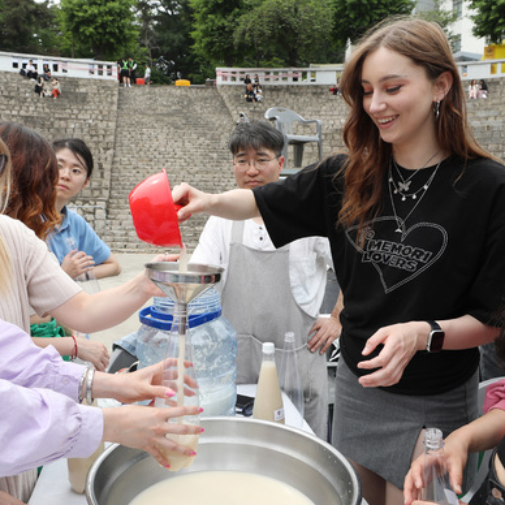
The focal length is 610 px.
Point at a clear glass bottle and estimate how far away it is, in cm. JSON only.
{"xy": [181, 387], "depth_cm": 96.7}
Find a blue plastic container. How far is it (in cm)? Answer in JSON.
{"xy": [202, 345], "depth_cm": 145.4}
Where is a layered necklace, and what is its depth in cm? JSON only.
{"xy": [406, 189], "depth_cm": 129.1}
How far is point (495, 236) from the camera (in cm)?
120.2
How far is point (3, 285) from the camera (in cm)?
134.0
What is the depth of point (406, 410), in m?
1.311
